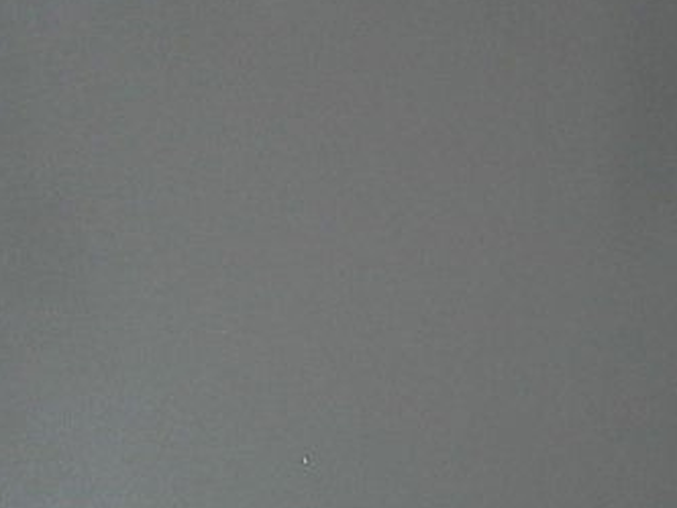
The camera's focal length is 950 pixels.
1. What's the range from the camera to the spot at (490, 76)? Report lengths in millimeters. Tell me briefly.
Looks like 300 mm.
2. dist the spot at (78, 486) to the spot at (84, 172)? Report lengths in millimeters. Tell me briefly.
Just about 106 mm.
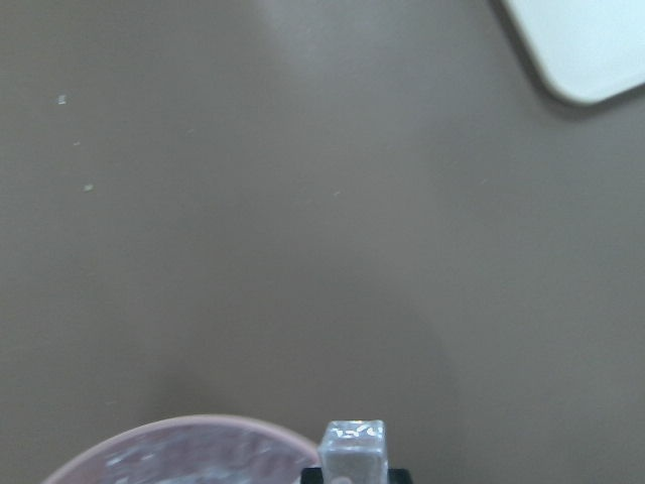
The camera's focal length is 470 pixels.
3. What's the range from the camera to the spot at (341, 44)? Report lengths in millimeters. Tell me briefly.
Looks like 353 mm.
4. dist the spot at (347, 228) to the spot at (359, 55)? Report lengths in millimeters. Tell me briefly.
Just about 132 mm.
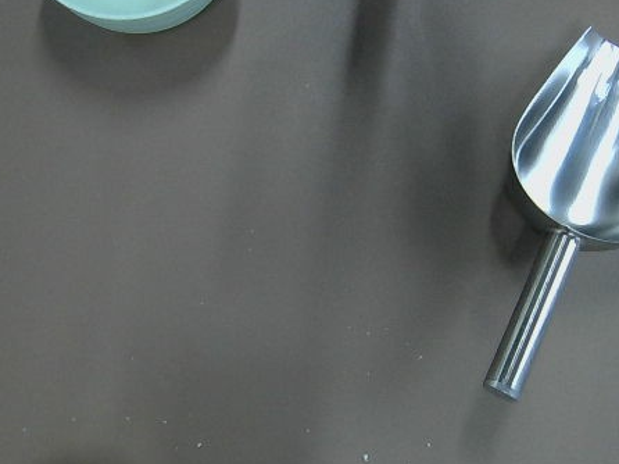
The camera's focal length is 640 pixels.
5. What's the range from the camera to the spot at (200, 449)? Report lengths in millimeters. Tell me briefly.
Looks like 374 mm.
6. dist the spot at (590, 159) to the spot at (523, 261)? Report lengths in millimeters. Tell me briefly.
Just about 70 mm.
